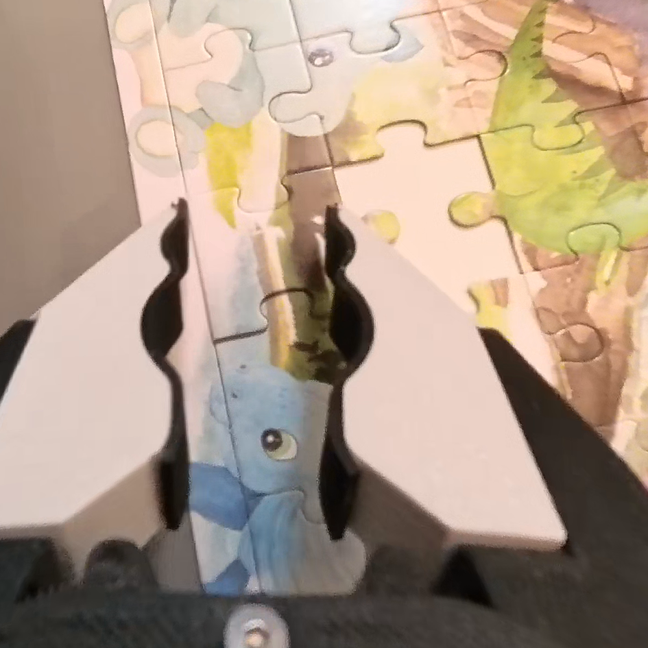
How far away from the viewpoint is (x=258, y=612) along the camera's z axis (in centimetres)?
5.6

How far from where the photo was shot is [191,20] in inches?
6.77

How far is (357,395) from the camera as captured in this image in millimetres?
83

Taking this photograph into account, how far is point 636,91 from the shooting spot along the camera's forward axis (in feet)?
0.59

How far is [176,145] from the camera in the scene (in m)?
0.17

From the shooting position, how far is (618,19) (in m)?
0.18

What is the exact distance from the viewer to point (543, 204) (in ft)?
0.57

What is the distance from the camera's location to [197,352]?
0.16 meters

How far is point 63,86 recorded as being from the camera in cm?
16.7
